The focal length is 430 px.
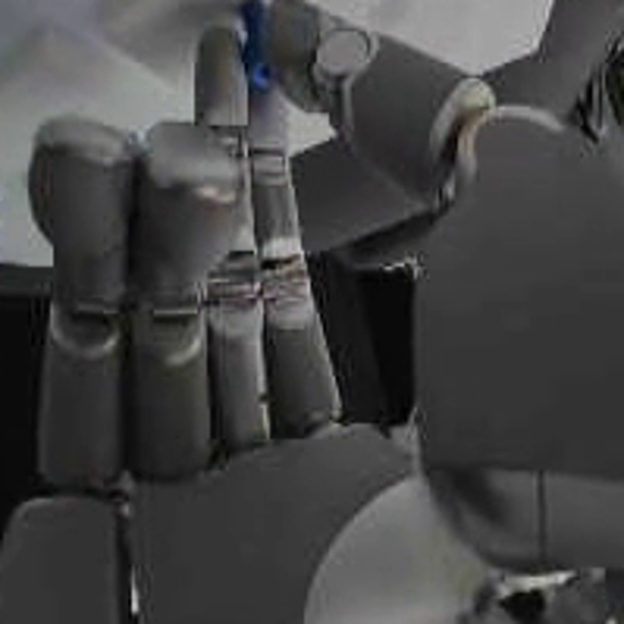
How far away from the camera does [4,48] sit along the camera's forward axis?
0.318 feet

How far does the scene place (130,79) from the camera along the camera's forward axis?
0.437 feet

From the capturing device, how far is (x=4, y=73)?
10.6 cm

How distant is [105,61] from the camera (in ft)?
0.392

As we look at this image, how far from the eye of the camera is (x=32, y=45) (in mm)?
101

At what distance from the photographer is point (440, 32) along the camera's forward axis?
161 millimetres

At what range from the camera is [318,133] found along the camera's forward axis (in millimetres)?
237

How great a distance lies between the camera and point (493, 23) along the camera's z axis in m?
0.166

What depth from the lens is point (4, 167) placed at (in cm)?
15.8
